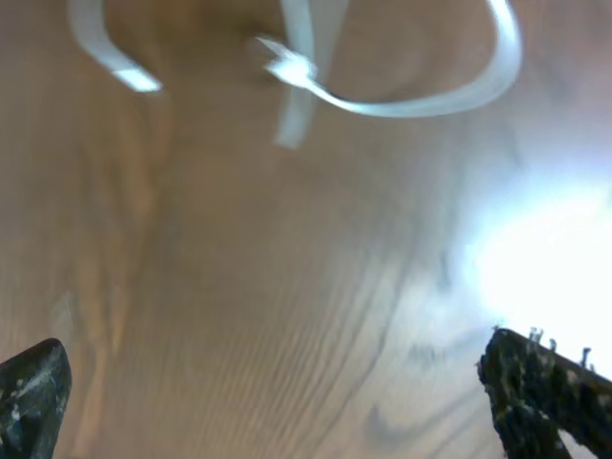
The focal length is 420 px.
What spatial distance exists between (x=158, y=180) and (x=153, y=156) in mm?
15

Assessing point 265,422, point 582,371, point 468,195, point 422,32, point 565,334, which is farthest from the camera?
point 265,422

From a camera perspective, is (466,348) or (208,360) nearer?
(466,348)

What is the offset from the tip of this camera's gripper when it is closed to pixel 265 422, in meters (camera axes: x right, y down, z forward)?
(-0.021, 0.108, 0.208)

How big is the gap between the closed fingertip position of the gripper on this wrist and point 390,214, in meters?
0.155

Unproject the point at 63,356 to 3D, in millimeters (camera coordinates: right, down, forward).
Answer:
(-55, 29, 89)

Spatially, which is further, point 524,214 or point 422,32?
point 524,214

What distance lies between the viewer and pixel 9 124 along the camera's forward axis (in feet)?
0.786

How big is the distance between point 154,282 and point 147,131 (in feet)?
0.328

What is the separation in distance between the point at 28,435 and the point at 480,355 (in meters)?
0.242

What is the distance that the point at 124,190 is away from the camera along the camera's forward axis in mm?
247

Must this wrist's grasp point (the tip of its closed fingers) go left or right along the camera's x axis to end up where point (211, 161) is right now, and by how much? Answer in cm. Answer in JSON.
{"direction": "left", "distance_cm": 4.5}

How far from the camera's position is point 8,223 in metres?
0.267

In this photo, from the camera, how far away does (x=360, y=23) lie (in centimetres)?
19.9

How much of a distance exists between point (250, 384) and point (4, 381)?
237 mm

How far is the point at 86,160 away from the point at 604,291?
30.3 cm

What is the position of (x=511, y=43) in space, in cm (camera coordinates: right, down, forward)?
(9.3, -8.4, 19.5)

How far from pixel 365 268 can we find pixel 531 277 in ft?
0.288

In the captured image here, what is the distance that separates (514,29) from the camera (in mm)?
193

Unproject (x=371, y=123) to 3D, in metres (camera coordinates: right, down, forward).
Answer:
(0.033, -0.055, 0.215)

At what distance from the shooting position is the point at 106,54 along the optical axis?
21.7 centimetres

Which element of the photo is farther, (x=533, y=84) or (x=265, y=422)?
(x=265, y=422)

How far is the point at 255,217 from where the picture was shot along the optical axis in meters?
0.243

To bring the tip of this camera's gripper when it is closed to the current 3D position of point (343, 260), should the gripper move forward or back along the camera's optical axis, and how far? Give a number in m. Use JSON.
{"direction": "forward", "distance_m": 0.152}

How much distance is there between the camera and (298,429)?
300 mm

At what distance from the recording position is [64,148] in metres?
0.241

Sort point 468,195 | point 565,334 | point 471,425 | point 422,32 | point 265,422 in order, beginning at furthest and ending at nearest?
point 265,422, point 471,425, point 565,334, point 468,195, point 422,32
